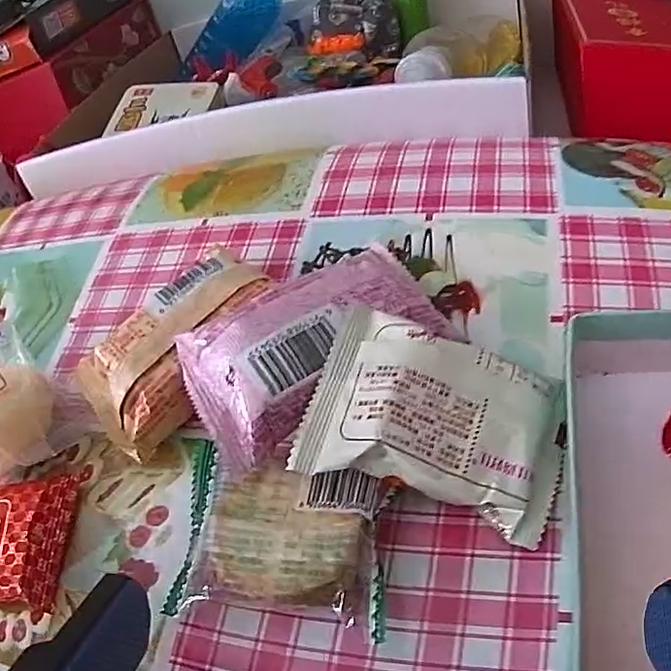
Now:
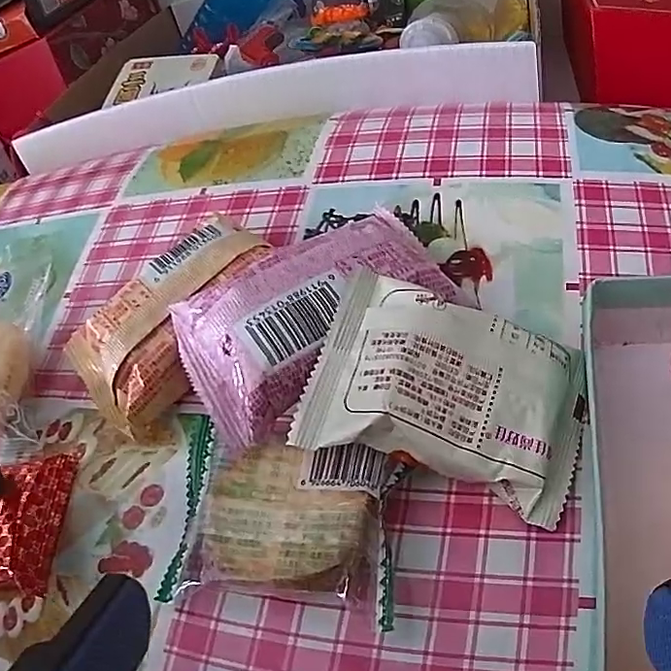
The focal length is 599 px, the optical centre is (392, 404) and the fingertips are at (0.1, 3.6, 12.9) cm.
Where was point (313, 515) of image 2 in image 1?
[310, 535]
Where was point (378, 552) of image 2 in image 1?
[371, 569]
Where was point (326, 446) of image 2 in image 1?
[323, 471]
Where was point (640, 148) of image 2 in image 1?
[624, 183]
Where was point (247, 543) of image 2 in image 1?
[248, 560]
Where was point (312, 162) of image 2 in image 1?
[309, 196]
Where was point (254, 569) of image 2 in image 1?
[256, 585]
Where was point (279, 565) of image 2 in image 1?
[279, 581]
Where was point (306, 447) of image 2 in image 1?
[304, 472]
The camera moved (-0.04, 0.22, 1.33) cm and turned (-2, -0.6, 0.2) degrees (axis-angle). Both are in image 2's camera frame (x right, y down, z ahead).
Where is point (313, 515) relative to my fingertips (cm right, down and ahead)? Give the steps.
Match in image 1: (310, 535)
Lens distortion: small
Without the rotation = (310, 535) rotated by (2, 0.6, -0.2) degrees = (317, 513)
Parallax in x = 317 − 313 = 4 px, too small to triangulate
Depth ≈ 17.0 cm
Right of the camera = (x − centre x) × depth ÷ focal length = (313 − 392) × 17.0 ÷ 599 = -2.2 cm
Down from the camera = (y − centre y) × depth ÷ focal length = (515 − 404) × 17.0 ÷ 599 = 3.2 cm
Offset = (right, down, depth) − fingertips = (-2.2, 3.2, 17.0) − (0.1, 3.6, 12.9) = (-2.3, -0.4, 4.1) cm
Between the fingers? no
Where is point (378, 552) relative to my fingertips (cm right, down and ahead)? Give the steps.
Match in image 1: (371, 569)
Lens distortion: small
Without the rotation = (371, 569) rotated by (2, 0.6, -0.2) degrees = (378, 547)
Parallax in y = 547 − 552 = -5 px, too small to triangulate
Depth ≈ 16.7 cm
Right of the camera = (x − centre x) × depth ÷ focal length = (378 − 392) × 16.7 ÷ 599 = -0.4 cm
Down from the camera = (y − centre y) × depth ÷ focal length = (552 − 404) × 16.7 ÷ 599 = 4.1 cm
Offset = (right, down, depth) − fingertips = (-0.4, 4.1, 16.7) − (0.1, 3.6, 12.9) = (-0.5, 0.5, 3.8) cm
Between the fingers? no
